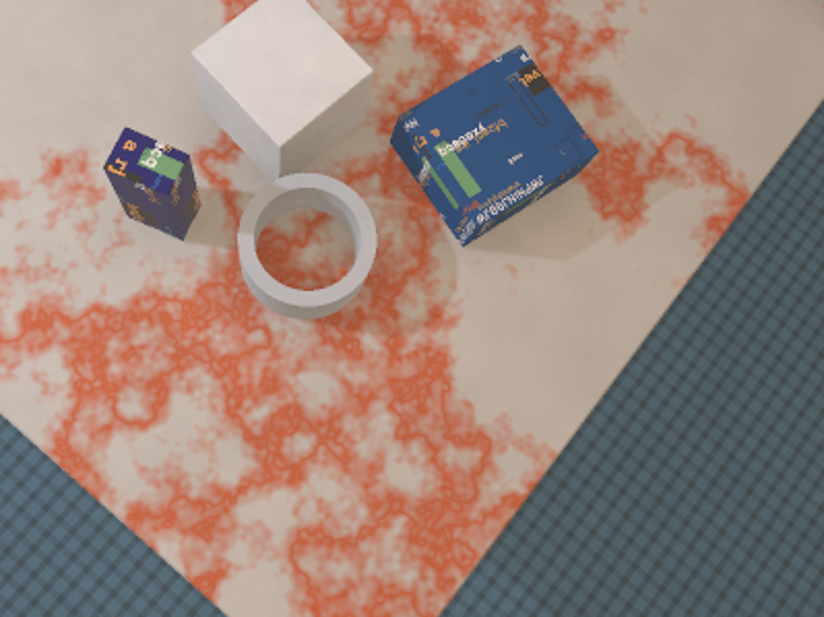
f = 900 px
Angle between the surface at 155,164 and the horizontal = 0°
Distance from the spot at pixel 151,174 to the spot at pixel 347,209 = 14.8 cm
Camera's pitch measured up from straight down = 15°
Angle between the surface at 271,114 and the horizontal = 1°
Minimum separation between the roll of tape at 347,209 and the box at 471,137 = 5.7 cm
